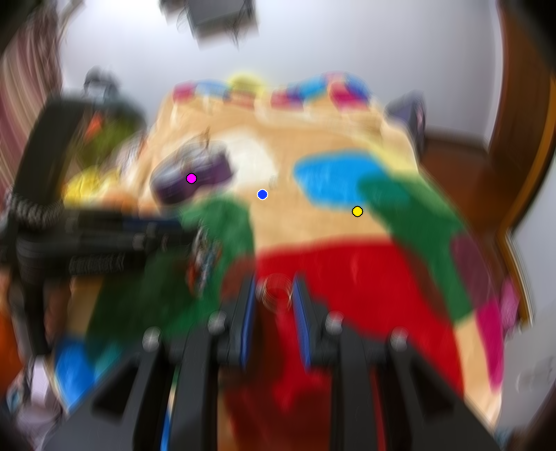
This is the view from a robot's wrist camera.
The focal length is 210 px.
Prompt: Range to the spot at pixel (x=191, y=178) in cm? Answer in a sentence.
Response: The spot at pixel (x=191, y=178) sits about 22.8 centimeters away.

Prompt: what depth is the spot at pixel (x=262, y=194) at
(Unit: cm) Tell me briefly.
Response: About 21.5 centimeters.

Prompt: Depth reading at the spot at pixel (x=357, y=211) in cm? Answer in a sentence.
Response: I'd estimate 17.3 centimeters.

